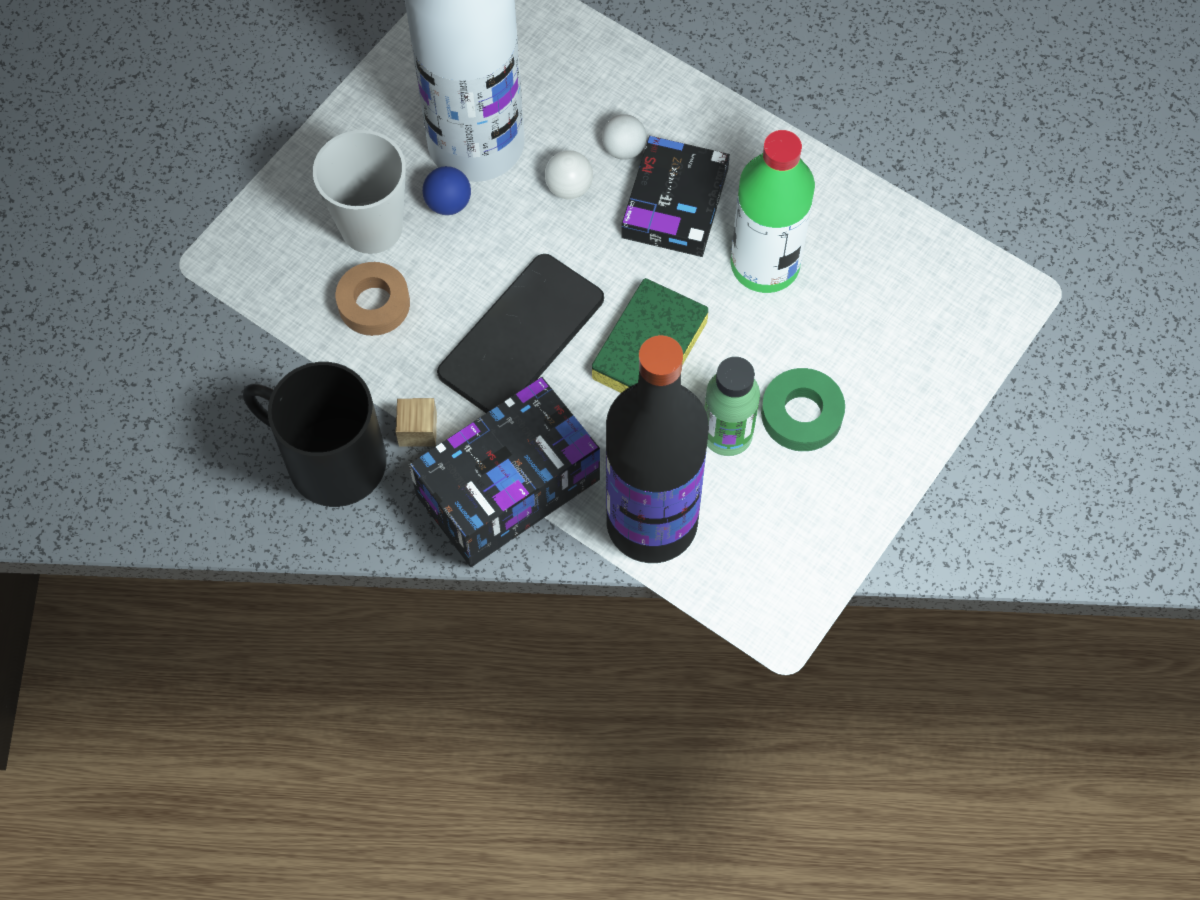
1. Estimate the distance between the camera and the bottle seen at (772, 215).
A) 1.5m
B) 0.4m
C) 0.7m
A
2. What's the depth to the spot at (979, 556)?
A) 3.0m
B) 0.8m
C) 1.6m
C
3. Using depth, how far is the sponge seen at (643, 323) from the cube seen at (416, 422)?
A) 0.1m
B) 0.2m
B
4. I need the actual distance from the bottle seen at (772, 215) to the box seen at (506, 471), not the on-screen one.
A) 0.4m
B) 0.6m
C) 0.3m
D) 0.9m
C
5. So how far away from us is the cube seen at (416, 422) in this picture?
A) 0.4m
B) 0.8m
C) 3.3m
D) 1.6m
D
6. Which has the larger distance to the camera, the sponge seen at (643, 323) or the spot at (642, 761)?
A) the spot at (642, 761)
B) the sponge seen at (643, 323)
A
